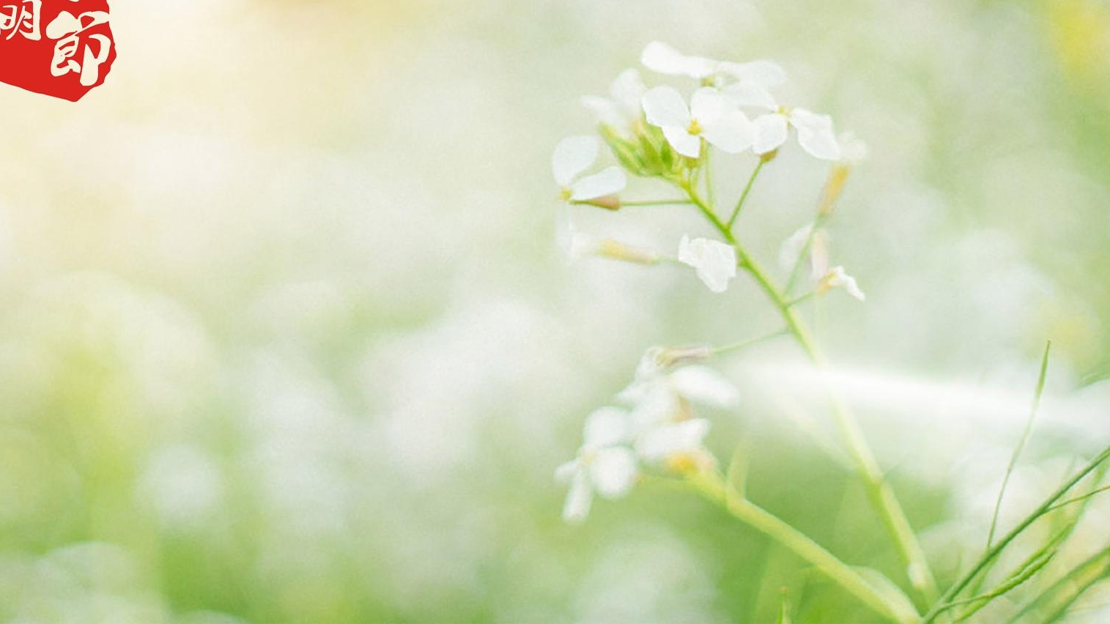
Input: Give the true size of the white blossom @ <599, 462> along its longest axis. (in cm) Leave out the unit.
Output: 2.0
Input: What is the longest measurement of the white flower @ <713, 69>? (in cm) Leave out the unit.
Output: 2.2
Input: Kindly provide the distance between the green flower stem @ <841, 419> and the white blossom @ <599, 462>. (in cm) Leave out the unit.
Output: 4.2
